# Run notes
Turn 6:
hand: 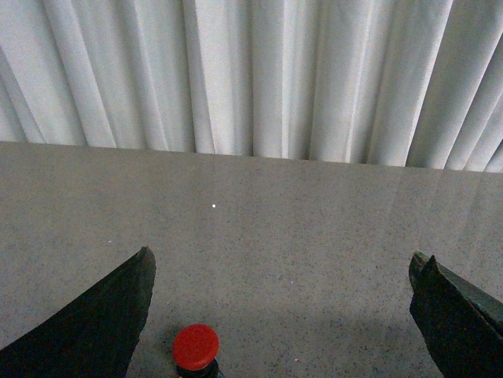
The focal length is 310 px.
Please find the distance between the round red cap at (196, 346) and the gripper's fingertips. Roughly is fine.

19 cm

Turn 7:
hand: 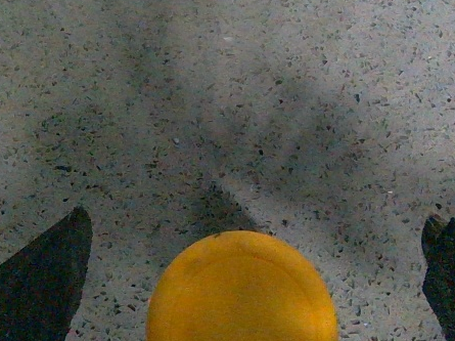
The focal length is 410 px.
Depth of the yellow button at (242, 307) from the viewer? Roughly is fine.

8 cm

